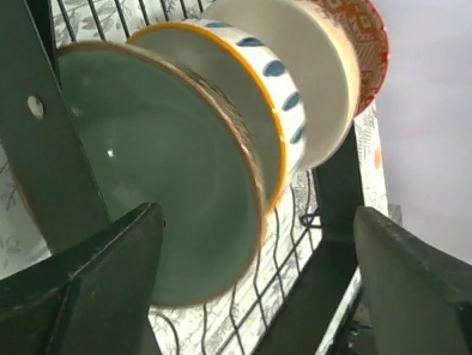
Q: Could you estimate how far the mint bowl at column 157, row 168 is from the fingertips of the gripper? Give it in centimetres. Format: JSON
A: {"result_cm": 5.6}
